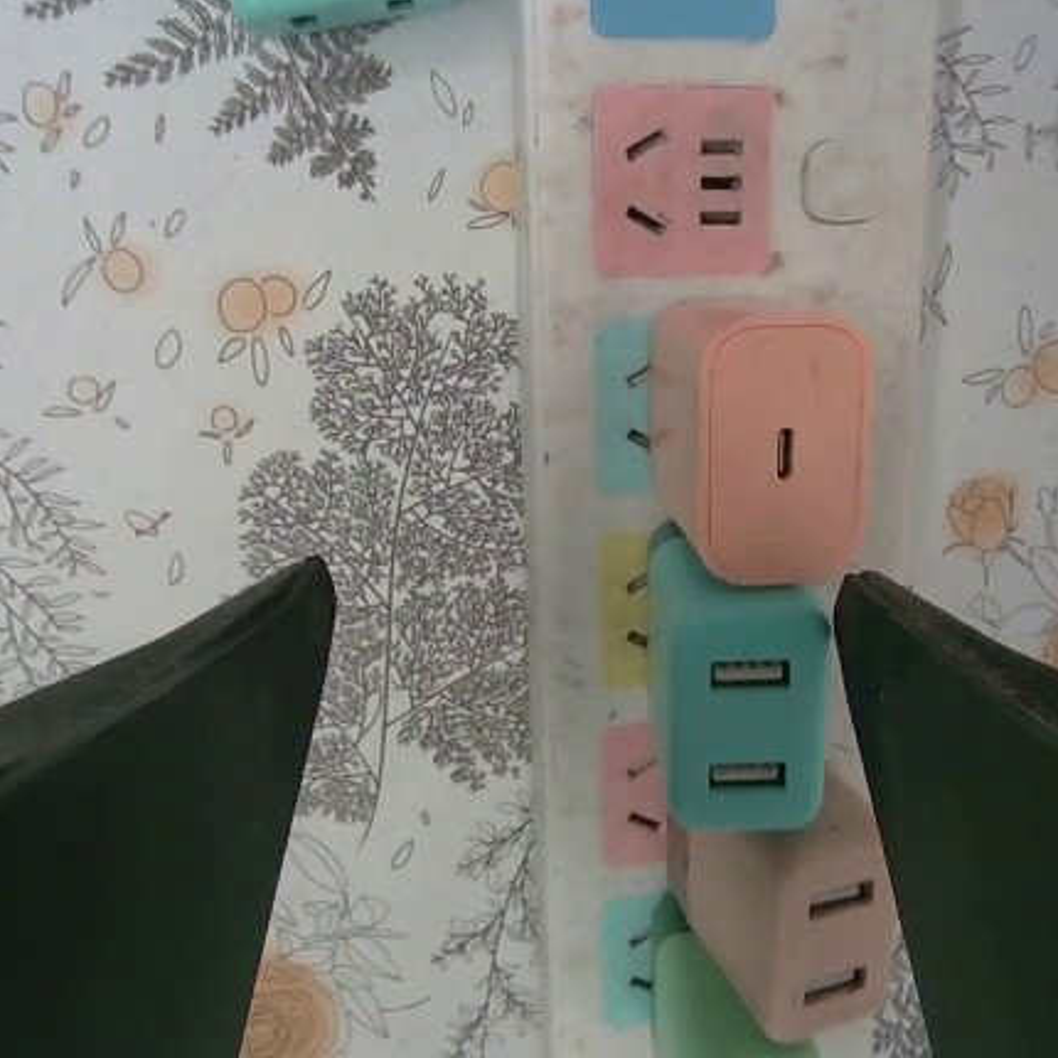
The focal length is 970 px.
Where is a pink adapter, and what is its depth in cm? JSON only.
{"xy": [761, 436], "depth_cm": 14.7}
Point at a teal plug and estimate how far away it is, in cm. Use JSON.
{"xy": [700, 1014], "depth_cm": 17.8}
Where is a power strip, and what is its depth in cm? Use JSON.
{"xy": [815, 72], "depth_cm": 17.7}
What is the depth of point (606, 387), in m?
0.185
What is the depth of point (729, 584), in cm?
15.7
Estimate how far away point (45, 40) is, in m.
0.185
